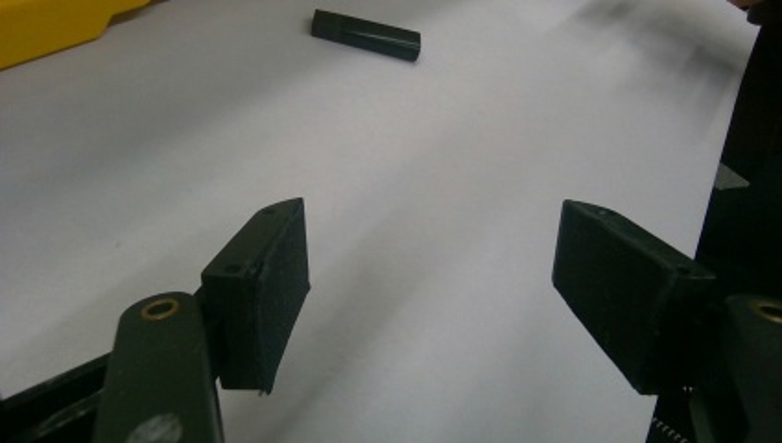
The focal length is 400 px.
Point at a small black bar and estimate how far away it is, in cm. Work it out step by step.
Pixel: (366, 34)
Edge pixels: (312, 21), (419, 48)
Span in pixels = √((419 - 312)² + (48 - 21)²) = 110 px
True span ≈ 6.1 cm
Depth = focal length × true span / span in pixels = 400 × 6.1 / 110 = 22.2 cm
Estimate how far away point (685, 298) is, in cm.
6.9
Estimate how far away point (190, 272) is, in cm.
13.7
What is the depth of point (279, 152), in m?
0.17
